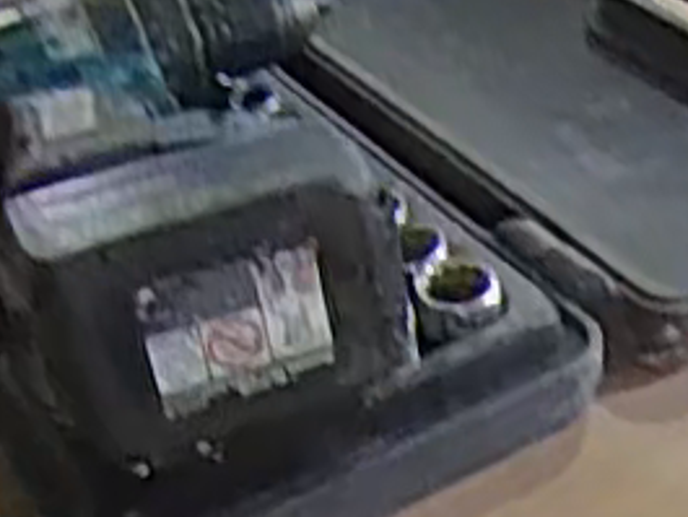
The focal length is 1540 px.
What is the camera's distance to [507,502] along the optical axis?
1.673 feet

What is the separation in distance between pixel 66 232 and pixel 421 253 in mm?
162

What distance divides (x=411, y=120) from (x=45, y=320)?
0.270 metres

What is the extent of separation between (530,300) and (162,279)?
158mm

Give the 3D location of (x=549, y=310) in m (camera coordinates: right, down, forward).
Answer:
(0.072, 0.018, 0.536)

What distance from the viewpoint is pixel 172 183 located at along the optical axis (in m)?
0.450

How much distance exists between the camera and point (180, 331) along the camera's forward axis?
1.442ft

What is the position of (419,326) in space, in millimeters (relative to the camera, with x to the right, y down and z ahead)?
(26, 23, 525)

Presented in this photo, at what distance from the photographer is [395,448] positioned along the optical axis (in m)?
0.500

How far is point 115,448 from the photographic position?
458 millimetres

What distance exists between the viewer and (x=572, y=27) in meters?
0.770

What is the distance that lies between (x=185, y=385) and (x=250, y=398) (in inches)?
0.82

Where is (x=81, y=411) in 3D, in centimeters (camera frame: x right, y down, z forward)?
(-7.6, 4.4, 45.1)

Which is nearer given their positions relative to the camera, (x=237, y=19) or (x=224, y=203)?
(x=224, y=203)

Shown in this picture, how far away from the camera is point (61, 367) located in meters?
0.443

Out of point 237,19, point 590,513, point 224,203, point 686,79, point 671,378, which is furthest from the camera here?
point 686,79

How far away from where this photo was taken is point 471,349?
51.9cm

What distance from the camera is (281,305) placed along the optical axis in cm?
44.8

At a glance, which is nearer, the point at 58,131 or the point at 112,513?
the point at 112,513

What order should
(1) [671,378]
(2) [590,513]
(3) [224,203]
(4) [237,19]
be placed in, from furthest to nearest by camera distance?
(4) [237,19]
(1) [671,378]
(2) [590,513]
(3) [224,203]

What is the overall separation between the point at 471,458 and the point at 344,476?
0.048 meters

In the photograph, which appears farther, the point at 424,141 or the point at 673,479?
the point at 424,141

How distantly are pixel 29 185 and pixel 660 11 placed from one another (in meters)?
0.396
